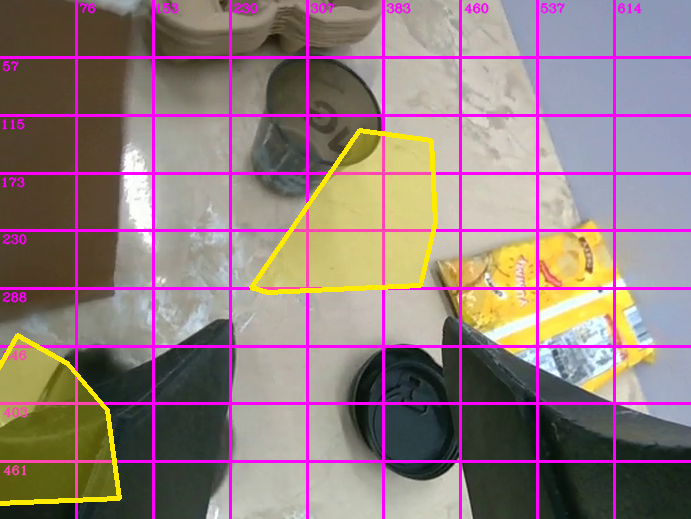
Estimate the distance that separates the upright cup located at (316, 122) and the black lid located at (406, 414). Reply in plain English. 25.0 cm or so.
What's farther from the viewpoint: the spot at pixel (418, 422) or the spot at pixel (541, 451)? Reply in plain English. It's the spot at pixel (418, 422).
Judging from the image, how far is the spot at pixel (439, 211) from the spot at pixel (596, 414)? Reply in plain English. Close to 42.4 cm.
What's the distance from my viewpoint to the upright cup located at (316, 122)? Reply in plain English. About 41.5 cm from the camera.
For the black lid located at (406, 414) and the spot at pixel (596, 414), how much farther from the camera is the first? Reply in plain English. My estimate is 30.4 cm.
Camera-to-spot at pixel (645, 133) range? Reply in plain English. The camera is 51.3 cm from the spot at pixel (645, 133).
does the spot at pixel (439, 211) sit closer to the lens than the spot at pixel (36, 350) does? nope
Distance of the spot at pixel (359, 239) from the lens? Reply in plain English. I'd estimate 43.9 cm.
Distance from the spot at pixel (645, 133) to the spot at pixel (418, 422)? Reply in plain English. Looks like 39.0 cm.
